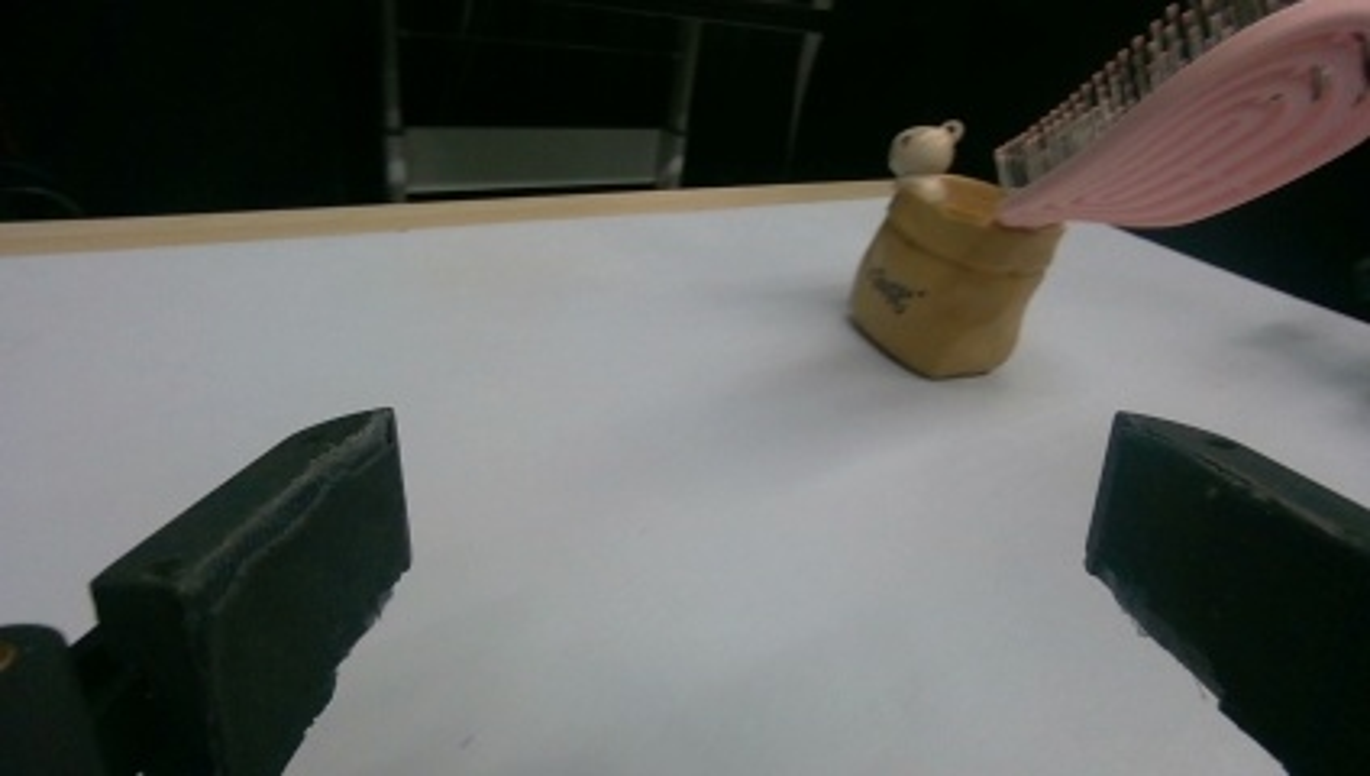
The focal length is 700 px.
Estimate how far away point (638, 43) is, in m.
1.759
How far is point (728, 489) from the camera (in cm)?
24.9
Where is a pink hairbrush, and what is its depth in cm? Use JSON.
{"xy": [1226, 105], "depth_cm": 19.2}
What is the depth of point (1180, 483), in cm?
7.6
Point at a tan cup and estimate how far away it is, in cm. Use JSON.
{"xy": [954, 266], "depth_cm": 30.6}
